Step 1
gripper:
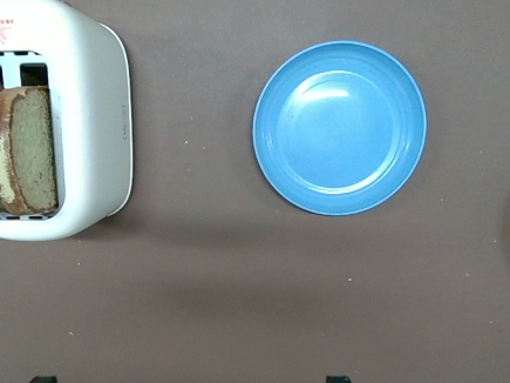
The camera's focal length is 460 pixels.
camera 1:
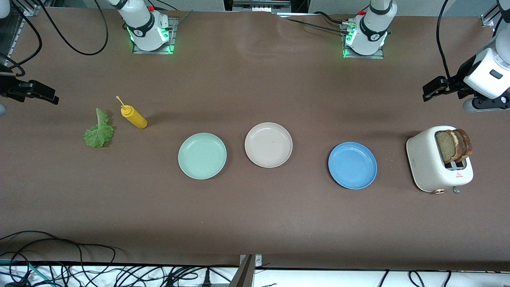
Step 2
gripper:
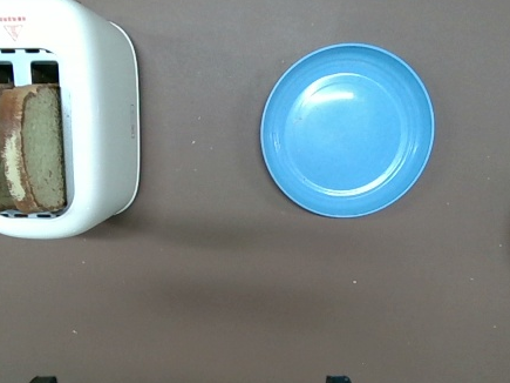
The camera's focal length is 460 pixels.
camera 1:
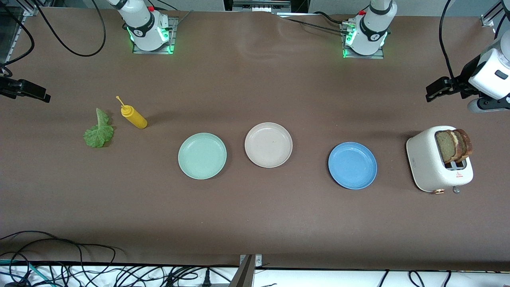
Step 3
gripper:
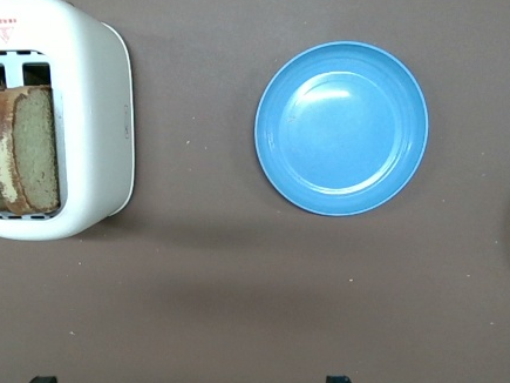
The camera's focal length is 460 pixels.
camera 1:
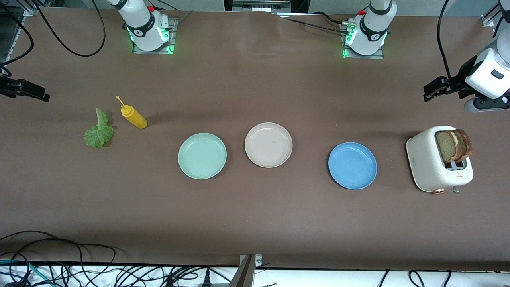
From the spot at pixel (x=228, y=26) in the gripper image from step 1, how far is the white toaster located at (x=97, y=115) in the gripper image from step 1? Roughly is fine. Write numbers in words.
Twenty centimetres.
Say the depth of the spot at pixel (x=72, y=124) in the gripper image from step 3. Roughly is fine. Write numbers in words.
Forty centimetres.
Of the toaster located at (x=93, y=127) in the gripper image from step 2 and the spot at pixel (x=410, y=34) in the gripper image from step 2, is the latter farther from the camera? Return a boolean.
True
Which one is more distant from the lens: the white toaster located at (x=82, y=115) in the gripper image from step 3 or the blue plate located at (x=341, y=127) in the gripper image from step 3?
The blue plate.
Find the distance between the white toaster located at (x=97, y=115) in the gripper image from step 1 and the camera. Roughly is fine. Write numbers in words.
Forty-two centimetres.
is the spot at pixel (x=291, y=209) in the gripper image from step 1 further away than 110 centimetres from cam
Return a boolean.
False
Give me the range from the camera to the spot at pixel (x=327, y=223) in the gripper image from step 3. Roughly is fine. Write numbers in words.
Fifty-eight centimetres.
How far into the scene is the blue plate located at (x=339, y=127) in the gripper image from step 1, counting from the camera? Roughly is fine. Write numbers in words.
Fifty-five centimetres.
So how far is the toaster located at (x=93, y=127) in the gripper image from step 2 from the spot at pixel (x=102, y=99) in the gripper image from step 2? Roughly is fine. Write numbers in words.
Three centimetres.
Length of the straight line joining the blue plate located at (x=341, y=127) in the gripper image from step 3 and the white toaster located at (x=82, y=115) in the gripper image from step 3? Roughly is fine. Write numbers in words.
Thirty centimetres.
